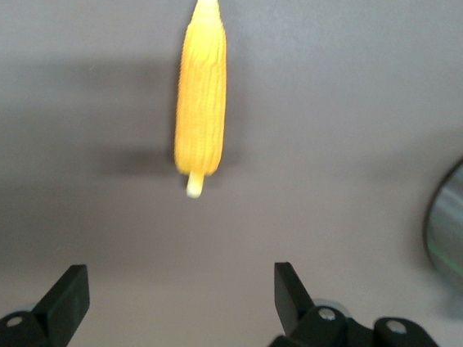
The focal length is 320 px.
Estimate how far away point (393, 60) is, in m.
0.324
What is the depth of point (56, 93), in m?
0.342
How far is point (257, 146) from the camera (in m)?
0.356
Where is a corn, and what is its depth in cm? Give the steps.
Pixel: (202, 89)
Edge pixels: (178, 91), (225, 94)
Span in pixels = sqrt((225 - 178)^2 + (94 - 91)^2) = 47 px
Physical span: about 4.5 cm
Depth = focal length * physical span / span in pixels = 320 * 4.5 / 47 = 30.6 cm
